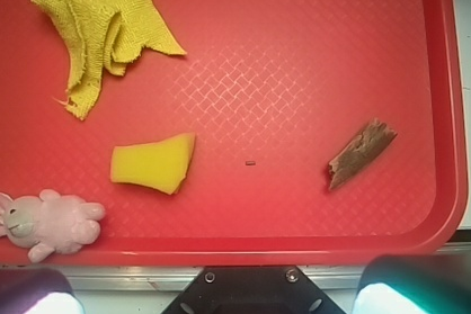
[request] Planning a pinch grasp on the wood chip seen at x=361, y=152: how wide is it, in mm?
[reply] 23 millimeters.
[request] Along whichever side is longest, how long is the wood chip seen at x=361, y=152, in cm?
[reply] 6.1 centimeters.
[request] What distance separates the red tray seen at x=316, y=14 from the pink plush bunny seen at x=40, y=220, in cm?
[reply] 26.0 centimeters.
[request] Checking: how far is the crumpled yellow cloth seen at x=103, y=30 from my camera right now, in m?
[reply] 0.272 meters.
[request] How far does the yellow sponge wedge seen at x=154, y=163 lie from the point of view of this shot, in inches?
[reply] 10.7 inches.
